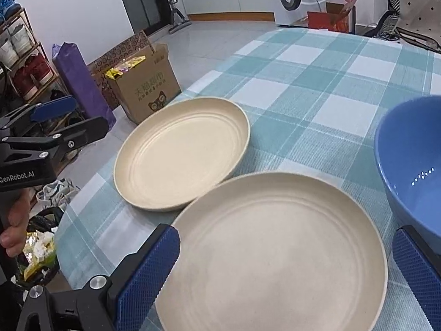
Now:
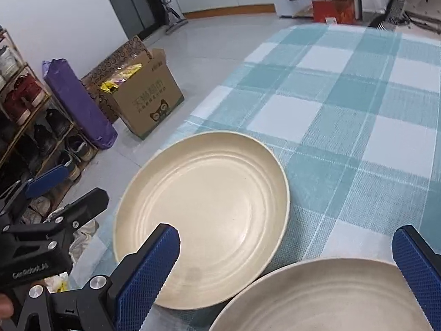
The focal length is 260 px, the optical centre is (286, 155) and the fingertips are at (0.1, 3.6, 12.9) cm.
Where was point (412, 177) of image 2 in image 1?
[350, 135]
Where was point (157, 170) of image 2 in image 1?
[152, 126]
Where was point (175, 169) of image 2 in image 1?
[167, 126]
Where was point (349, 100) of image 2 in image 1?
[311, 83]
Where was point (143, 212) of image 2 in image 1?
[139, 156]
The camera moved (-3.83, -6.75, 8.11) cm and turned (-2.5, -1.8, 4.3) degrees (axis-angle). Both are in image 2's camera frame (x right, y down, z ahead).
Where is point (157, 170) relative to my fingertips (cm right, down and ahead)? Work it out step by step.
Same point in image 1: (152, 126)
Lens distortion: too large to triangulate
Depth ≈ 28.5 cm
Right of the camera ≈ -15.4 cm
Down from the camera ≈ 1.9 cm
Offset = (right, down, depth) - fingertips = (-15.4, 1.9, 28.5) - (0.1, 3.6, 12.9) = (-15.5, -1.7, 15.6) cm
If I closed now, would that point be between the fingertips? no
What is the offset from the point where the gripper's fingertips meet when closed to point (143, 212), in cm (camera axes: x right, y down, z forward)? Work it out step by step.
Same point in image 1: (139, 156)
Lens distortion: too large to triangulate
Depth ≈ 26.2 cm
Right of the camera ≈ -16.5 cm
Down from the camera ≈ 6.6 cm
Offset = (right, down, depth) - fingertips = (-16.5, 6.6, 26.2) - (0.1, 3.6, 12.9) = (-16.6, 3.0, 13.3) cm
If I closed now, would that point be between the fingertips? no
